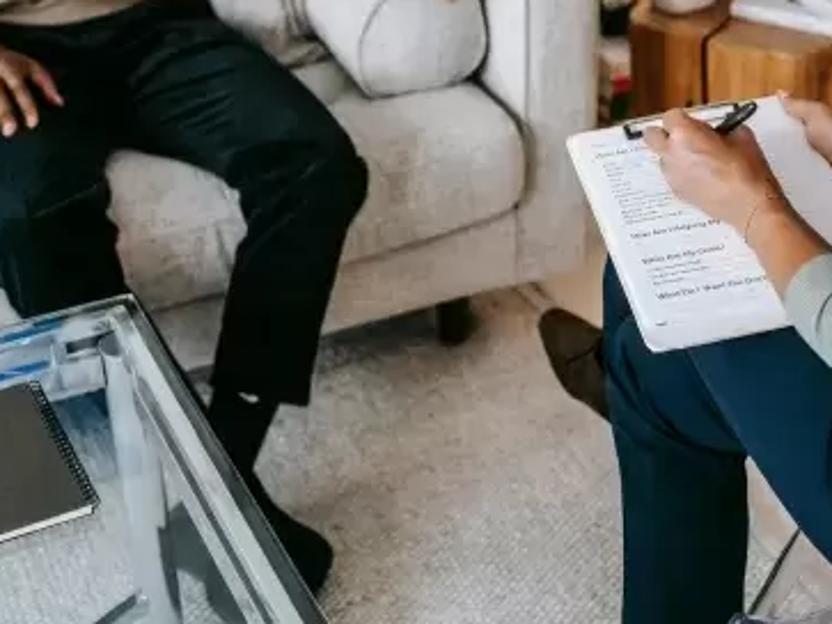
- Depth of the navy trousers of seated person at pixel (191, 125) from the viewer?
- roughly 10.1 feet
- Compute the depth of the sofa cushion at pixel (388, 17) in camera coordinates.
- roughly 10.4 feet
- For the log: distance between the sofa seat cushion at pixel (399, 209) and the navy trousers of seated person at pixel (191, 125)?
- roughly 1.0 feet
- the depth at the sofa seat cushion at pixel (399, 209)?
- roughly 10.3 feet
